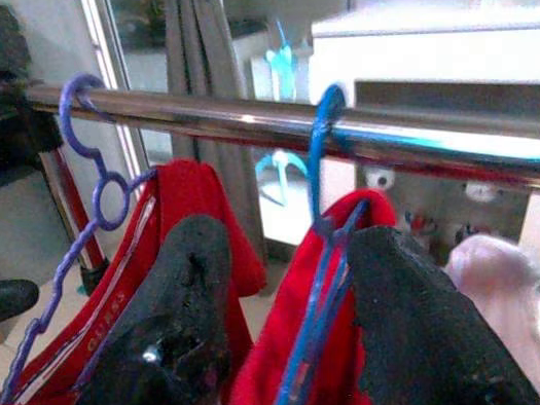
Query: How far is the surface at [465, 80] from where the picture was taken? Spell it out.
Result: twenty inches
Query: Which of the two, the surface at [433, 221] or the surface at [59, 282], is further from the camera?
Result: the surface at [433, 221]
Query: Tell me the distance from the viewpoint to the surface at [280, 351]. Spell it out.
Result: seven inches
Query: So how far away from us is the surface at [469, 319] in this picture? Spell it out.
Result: three inches
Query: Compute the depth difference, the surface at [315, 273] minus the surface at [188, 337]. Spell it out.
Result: five inches
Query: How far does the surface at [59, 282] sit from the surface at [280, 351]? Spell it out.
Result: eight inches
